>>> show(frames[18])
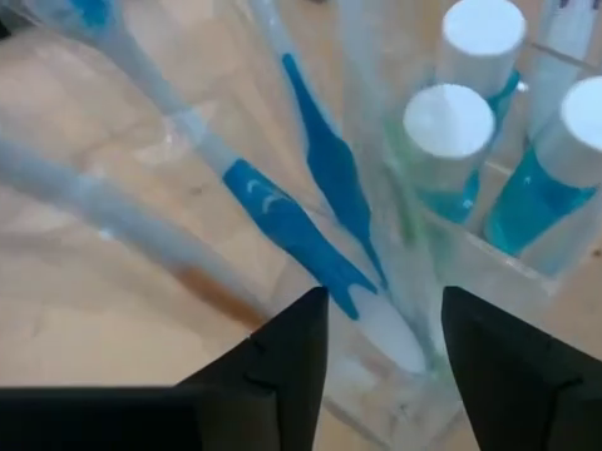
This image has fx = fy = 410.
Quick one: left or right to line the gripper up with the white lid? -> Right.
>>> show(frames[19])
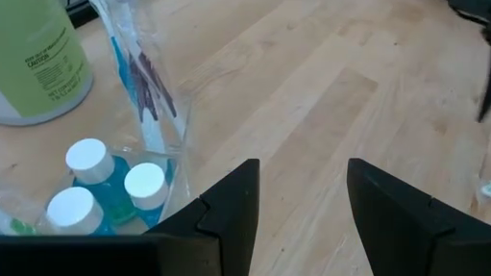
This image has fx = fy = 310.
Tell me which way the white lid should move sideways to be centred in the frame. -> Right.
